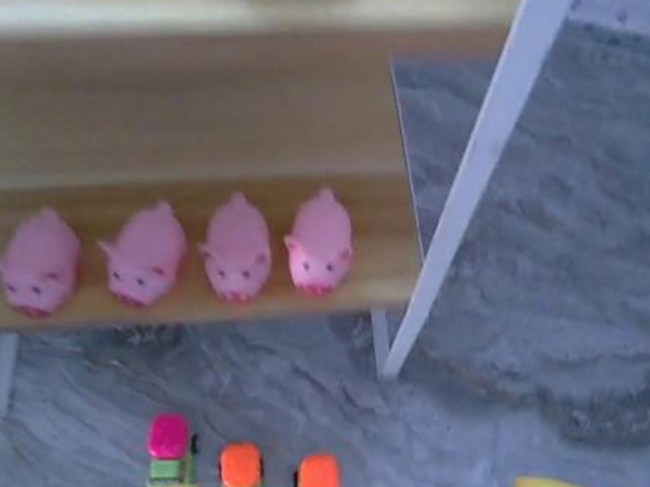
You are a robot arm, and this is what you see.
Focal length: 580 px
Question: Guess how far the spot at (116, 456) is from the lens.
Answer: 406 mm

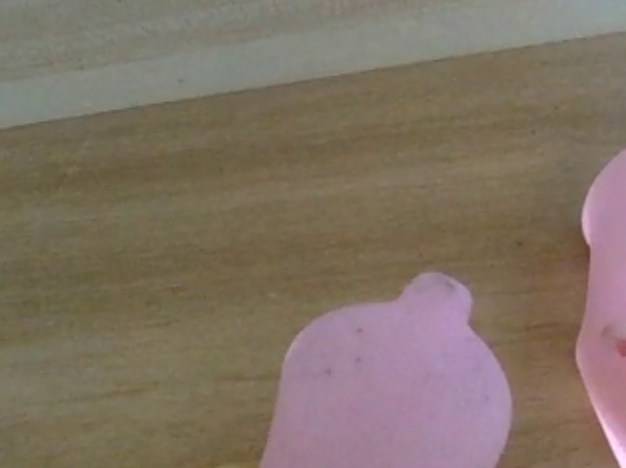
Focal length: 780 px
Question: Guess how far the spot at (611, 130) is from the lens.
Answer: 124 mm

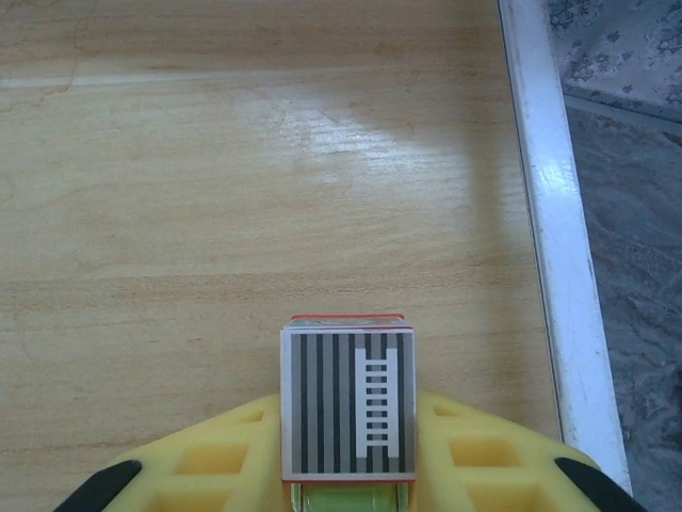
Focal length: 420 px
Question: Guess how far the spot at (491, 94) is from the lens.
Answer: 139 mm

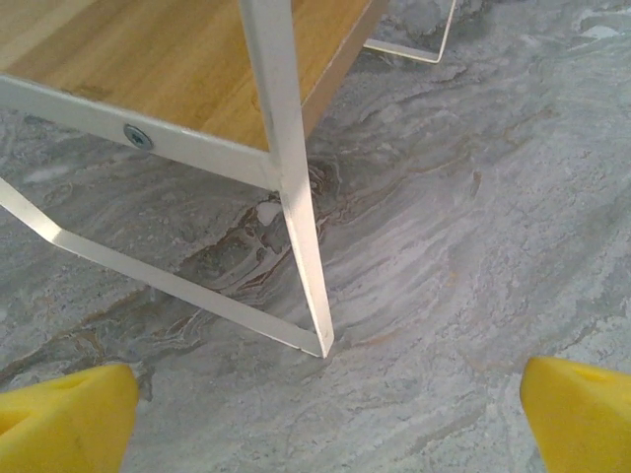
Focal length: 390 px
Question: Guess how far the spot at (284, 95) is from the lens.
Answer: 69 mm

